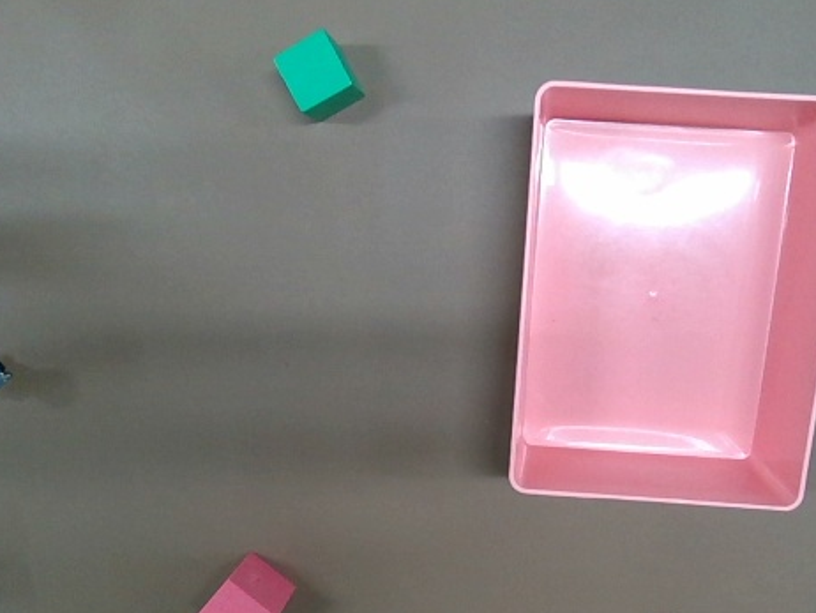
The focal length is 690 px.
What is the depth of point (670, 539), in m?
0.676
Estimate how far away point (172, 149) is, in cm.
61.9
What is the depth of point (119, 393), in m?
0.672
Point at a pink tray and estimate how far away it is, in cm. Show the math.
Location: (689, 209)
Edge pixels: (672, 500), (700, 90)
Apparent size = √((700 − 672)² + (500 − 90)²) = 411 px
Physical size ≈ 32.6 cm
Depth = focal length × physical size ÷ apparent size = 690 × 32.6 ÷ 411 = 54.7 cm
